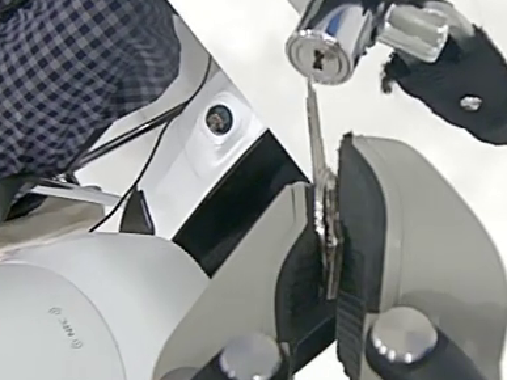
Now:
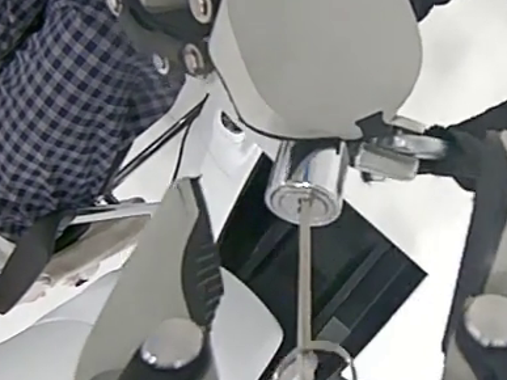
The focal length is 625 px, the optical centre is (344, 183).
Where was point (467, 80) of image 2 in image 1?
hidden
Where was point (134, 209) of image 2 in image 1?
[90, 195]
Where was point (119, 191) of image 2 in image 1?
[81, 174]
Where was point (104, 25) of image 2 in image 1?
[116, 1]
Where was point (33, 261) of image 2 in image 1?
out of view
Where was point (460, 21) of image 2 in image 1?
hidden
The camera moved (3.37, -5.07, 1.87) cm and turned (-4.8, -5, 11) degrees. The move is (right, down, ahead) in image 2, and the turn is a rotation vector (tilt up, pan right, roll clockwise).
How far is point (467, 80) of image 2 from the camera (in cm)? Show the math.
Match in image 1: hidden, so can't triangulate
Estimated depth: about 45.9 cm
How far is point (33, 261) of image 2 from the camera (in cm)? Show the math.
Match in image 1: out of view, so can't triangulate
Estimated depth: about 92.5 cm
